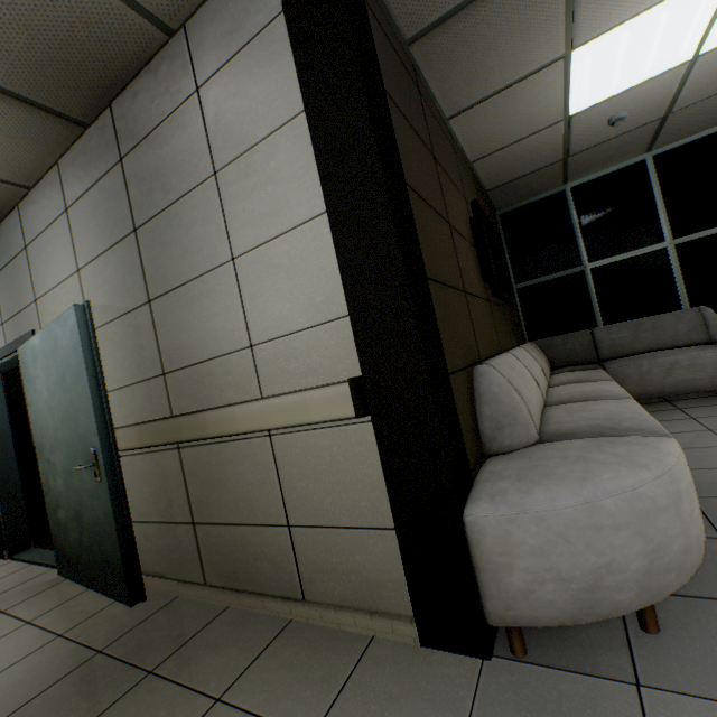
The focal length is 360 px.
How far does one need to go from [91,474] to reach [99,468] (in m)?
0.17

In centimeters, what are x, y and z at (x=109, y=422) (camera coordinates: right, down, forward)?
(-167, 43, 240)

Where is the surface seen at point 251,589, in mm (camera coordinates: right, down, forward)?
(-620, 1341, 2078)

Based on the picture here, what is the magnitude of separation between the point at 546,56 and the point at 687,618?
3.63 m

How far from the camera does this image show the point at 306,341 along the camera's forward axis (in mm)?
1753

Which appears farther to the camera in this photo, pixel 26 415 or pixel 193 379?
pixel 26 415

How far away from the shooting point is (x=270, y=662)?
164cm

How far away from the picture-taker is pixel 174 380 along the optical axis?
7.50 feet

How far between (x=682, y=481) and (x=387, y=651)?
4.66 feet

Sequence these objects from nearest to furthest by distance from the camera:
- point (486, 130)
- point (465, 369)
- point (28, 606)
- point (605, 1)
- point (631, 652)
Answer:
point (631, 652)
point (465, 369)
point (605, 1)
point (28, 606)
point (486, 130)

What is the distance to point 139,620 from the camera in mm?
2213

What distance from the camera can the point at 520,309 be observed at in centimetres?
583

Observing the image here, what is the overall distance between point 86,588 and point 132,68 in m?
3.69

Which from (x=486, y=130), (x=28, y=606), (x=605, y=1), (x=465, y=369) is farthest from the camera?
(x=486, y=130)

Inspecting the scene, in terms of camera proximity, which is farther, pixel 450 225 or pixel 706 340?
pixel 706 340

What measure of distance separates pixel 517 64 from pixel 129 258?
3.24 metres

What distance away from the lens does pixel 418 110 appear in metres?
2.44

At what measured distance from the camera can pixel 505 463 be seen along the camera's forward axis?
5.67 ft

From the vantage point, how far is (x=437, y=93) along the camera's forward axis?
292 centimetres

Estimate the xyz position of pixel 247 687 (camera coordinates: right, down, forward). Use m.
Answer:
(-0.47, 1.40, 1.53)

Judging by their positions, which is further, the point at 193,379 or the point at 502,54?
the point at 502,54

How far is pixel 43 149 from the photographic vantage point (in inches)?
104

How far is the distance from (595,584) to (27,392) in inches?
167
